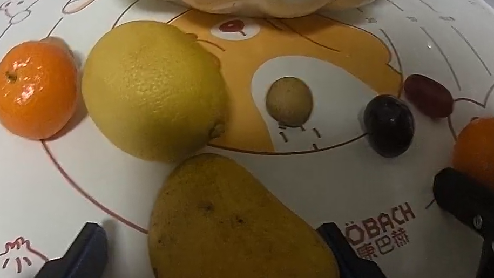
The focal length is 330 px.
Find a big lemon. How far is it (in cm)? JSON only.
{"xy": [154, 89], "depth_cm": 11.0}
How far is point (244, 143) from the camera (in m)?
0.15
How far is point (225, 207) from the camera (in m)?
0.10
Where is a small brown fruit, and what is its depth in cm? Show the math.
Location: (289, 101)
Edges: (289, 77), (289, 127)
Size in the image = 127 - 77 = 50 px
Actual size ≈ 2.3 cm
Distance from the camera = focal length × actual size / size in the image = 330 × 2.3 / 50 = 15.2 cm
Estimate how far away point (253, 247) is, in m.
0.09
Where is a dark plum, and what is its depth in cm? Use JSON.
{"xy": [389, 126], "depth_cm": 13.5}
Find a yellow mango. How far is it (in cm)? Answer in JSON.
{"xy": [241, 254], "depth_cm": 8.5}
